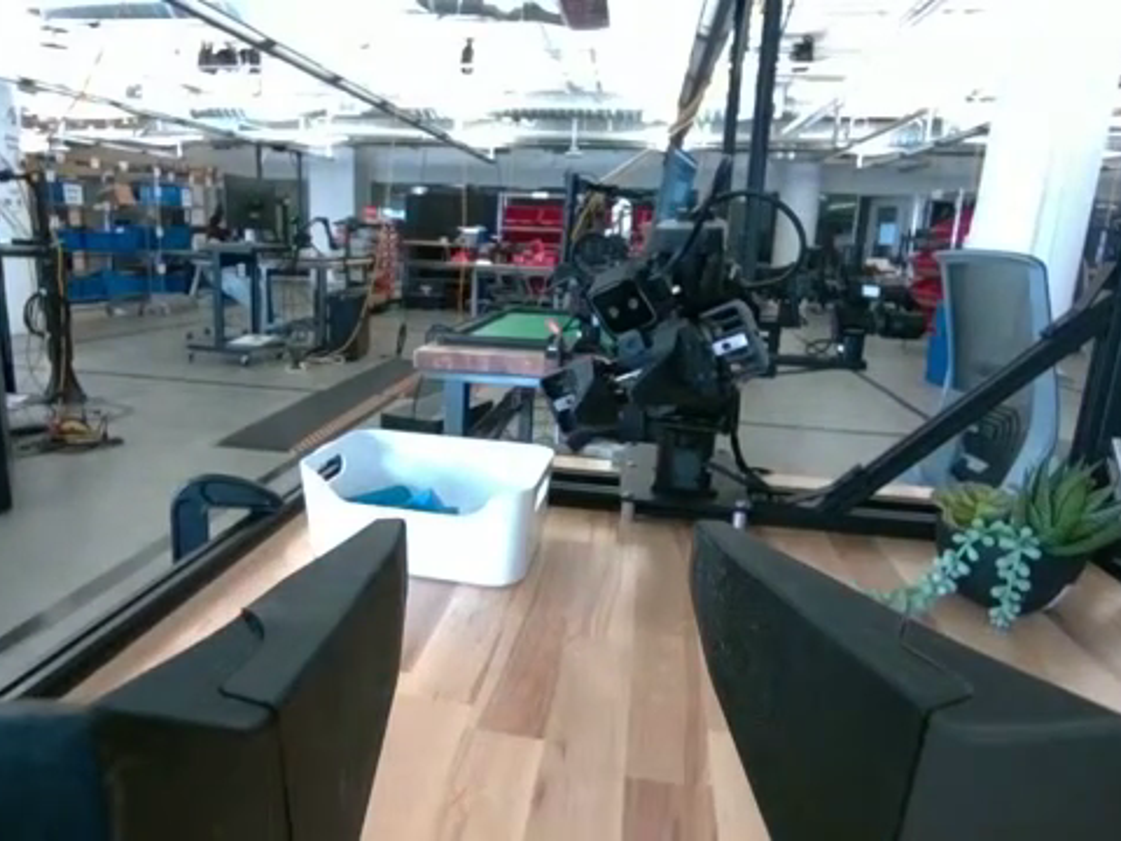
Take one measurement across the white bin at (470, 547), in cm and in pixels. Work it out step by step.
Actual size ≈ 19.3 cm
Opposite edges: (304, 492), (540, 519)
Apparent size = √((540 − 304)² + (519 − 492)²) = 238 px
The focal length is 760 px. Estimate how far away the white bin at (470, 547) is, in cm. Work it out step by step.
Distance = focal length × actual size / apparent size = 760 × 19.3 / 238 = 61.6 cm
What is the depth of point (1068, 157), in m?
3.345
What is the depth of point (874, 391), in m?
4.786
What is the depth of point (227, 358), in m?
5.698
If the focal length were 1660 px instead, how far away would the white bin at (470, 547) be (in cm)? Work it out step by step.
Distance = focal length × actual size / apparent size = 1660 × 19.3 / 238 = 134.6 cm
